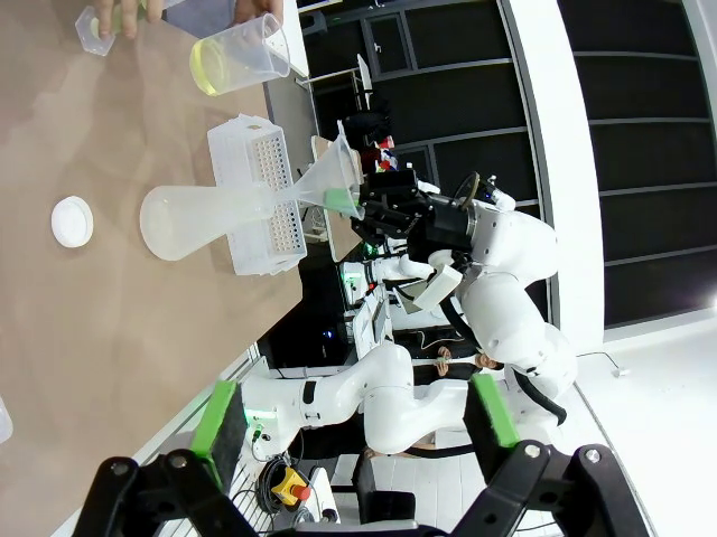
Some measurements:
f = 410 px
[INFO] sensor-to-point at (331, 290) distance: 1.96 m.
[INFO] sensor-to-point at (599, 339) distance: 4.54 m.
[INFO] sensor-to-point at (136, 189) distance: 0.46 m.
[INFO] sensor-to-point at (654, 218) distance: 4.08 m.
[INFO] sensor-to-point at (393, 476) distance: 3.09 m.
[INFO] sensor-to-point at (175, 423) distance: 0.65 m.
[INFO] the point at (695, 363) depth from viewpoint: 3.34 m.
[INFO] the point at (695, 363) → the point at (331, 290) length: 4.25 m.
